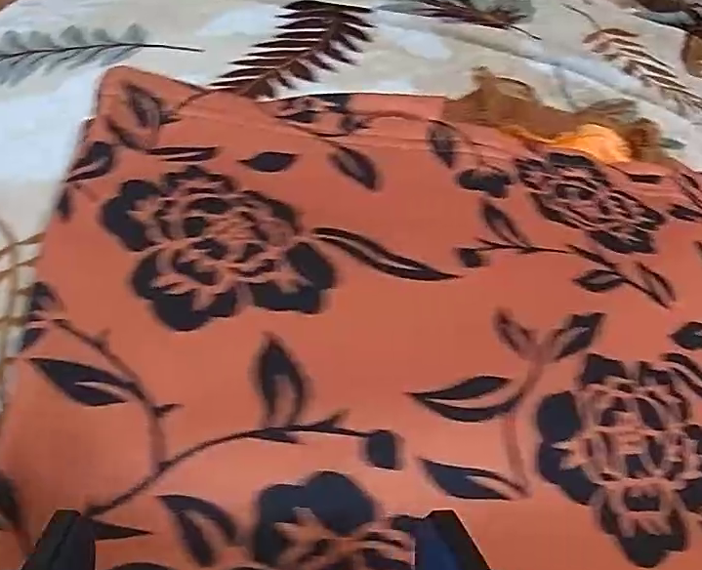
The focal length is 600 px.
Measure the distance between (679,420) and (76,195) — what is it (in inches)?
8.85

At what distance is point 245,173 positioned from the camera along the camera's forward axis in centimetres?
23.0

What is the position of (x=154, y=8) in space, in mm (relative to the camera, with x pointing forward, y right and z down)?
(367, -126, -196)

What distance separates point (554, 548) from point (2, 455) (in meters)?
0.151

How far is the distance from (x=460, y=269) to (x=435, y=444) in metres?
0.072

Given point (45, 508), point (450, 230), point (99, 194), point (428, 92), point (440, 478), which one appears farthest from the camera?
point (428, 92)

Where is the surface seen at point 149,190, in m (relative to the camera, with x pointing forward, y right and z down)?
(0.206, -0.071, -0.035)

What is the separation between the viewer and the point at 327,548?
0.137 metres

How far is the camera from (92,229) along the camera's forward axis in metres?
0.186

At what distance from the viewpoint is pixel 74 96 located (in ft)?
0.944

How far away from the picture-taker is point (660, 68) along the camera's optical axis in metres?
0.480

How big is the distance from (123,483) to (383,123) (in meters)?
0.199

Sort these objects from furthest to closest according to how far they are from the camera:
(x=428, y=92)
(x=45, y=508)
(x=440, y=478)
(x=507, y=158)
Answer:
(x=428, y=92) → (x=507, y=158) → (x=440, y=478) → (x=45, y=508)

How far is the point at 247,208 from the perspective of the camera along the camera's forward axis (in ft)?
0.691

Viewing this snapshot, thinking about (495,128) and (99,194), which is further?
(495,128)

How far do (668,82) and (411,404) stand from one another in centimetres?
46.2

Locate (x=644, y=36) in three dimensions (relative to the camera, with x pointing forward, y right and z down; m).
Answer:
(0.520, 0.304, -0.256)

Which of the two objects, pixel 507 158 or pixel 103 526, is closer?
pixel 103 526

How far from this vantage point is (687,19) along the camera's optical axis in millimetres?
550

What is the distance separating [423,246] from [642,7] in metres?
0.542

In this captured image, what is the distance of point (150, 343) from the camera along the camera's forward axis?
0.540ft

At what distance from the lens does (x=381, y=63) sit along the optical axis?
0.360 metres

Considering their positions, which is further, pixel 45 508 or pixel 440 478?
pixel 440 478
